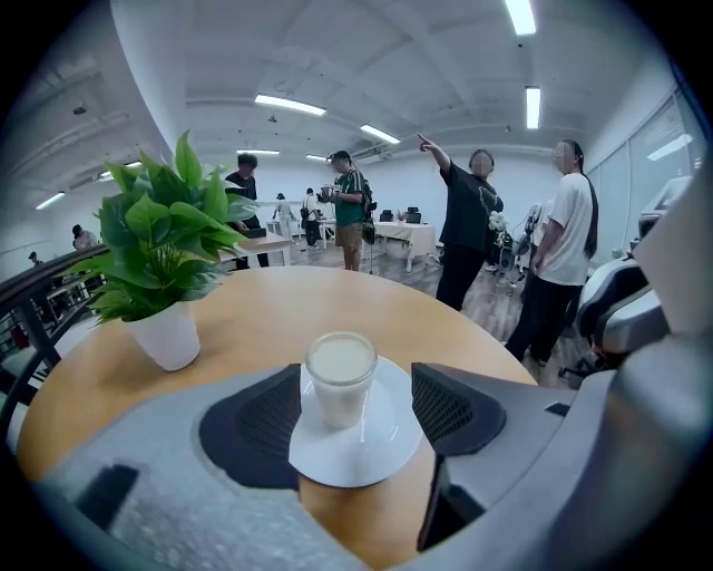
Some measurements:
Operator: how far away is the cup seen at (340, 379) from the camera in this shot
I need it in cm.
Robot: It's 10.2 centimeters away.
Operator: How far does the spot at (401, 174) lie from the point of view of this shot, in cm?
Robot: The spot at (401, 174) sits about 474.0 centimeters away.
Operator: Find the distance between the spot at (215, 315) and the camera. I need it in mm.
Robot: 298 millimeters.
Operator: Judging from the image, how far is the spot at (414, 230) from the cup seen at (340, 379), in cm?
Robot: Roughly 271.7 centimeters.
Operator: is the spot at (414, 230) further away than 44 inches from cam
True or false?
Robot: True
